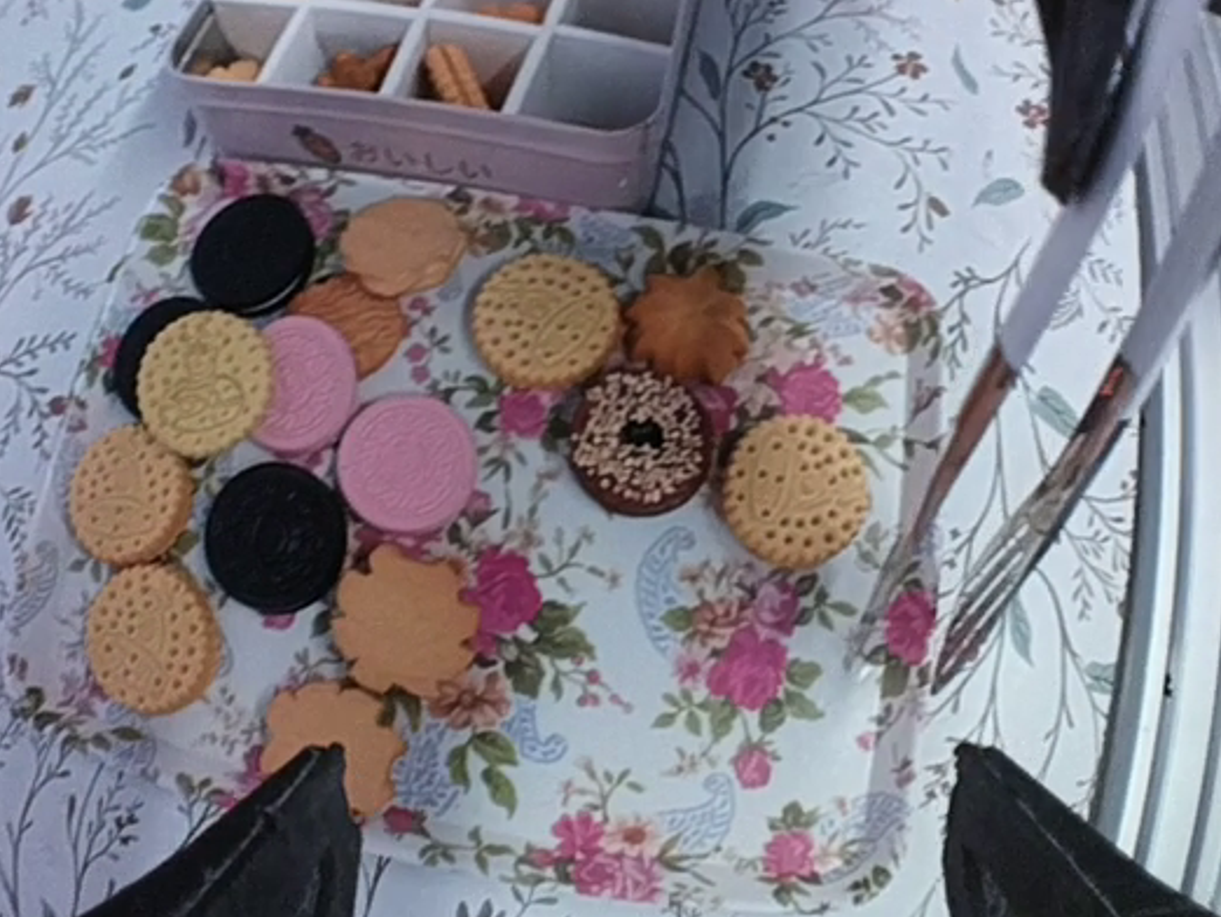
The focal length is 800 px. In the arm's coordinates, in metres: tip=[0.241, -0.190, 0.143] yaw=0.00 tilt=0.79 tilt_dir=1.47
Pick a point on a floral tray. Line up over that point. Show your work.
Floral tray: at (658, 733)
Where the gripper would land: (604, 724)
Offset right in the image ≈ 0.016 m
Offset up in the image ≈ -0.002 m
Image right, in the arm's axes = (cos(yaw), sin(yaw)) = (cos(0.00), sin(0.00)) = (1.000, 0.000)
Image up, in the arm's axes = (-sin(yaw), cos(yaw)) = (0.000, 1.000)
Move = offset right × image right + offset up × image up = 0.016 × (1.000, 0.000) + (-0.002) × (0.000, 1.000) = (0.016, -0.002) m
Goal = tip + move = (0.241, -0.190) + (0.016, -0.002) = (0.257, -0.192) m
Distance to move = √(0.016² + (-0.002)²) = 0.016 m
Lined up already (within 0.02 m)? 0.016 < 0.02, so yes
